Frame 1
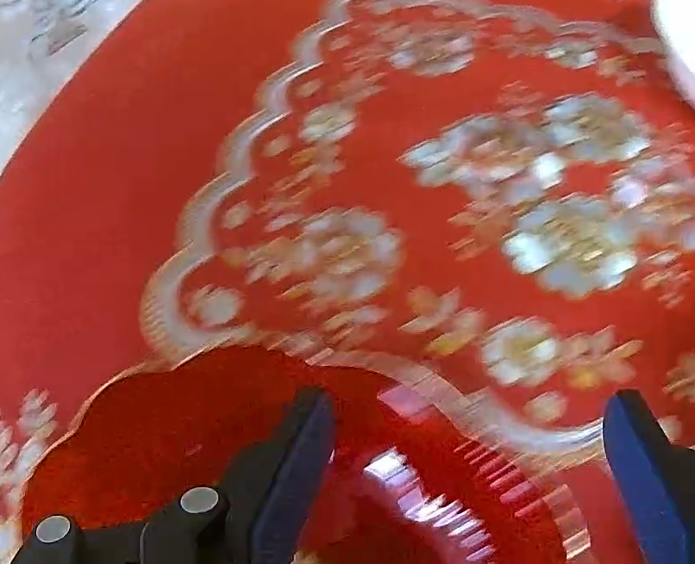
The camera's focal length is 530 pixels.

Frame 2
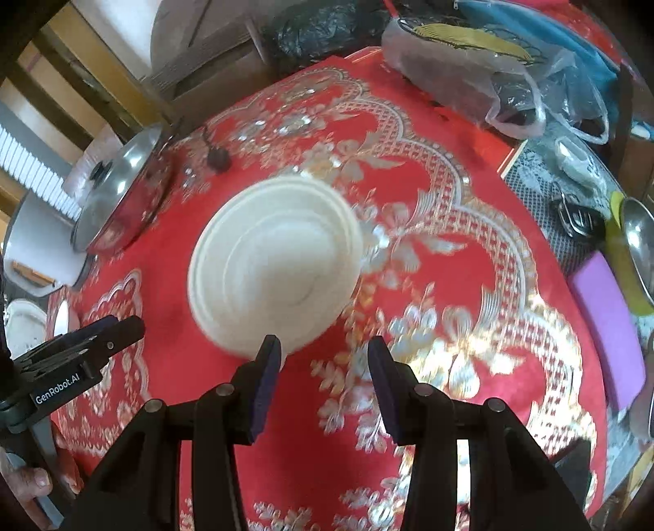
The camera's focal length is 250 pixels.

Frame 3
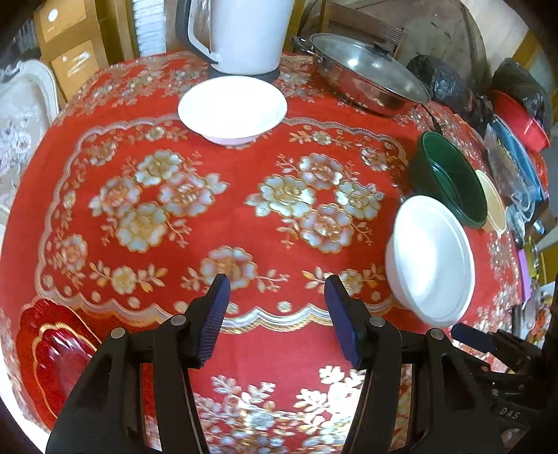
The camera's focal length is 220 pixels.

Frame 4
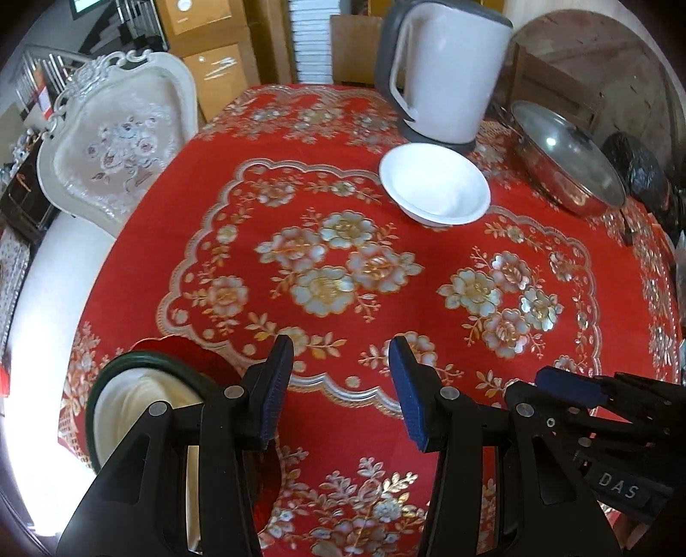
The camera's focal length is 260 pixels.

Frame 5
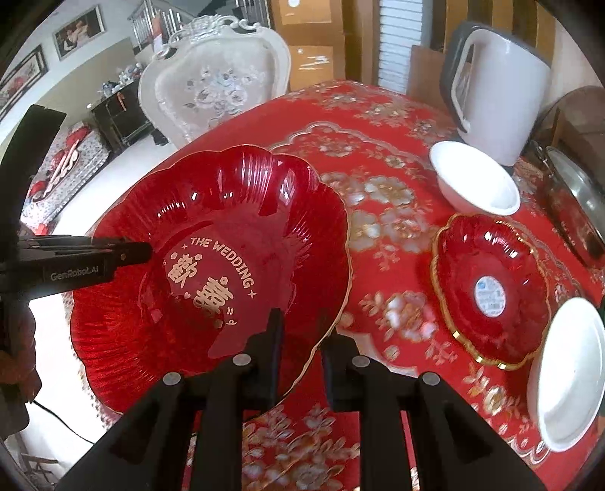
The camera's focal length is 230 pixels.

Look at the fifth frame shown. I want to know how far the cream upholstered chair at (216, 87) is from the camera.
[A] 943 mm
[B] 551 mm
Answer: B
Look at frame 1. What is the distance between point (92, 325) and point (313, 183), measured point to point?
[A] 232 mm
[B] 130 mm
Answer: B
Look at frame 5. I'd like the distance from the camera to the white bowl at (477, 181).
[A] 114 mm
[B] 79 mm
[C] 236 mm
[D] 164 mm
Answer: C
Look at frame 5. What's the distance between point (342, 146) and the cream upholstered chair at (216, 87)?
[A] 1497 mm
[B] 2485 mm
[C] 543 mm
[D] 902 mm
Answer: C
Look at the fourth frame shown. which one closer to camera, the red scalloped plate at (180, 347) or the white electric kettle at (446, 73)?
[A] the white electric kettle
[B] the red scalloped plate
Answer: B
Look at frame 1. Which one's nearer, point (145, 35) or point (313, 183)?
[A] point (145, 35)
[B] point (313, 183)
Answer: B
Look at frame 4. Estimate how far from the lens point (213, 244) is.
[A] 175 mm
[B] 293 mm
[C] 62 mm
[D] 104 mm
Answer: B
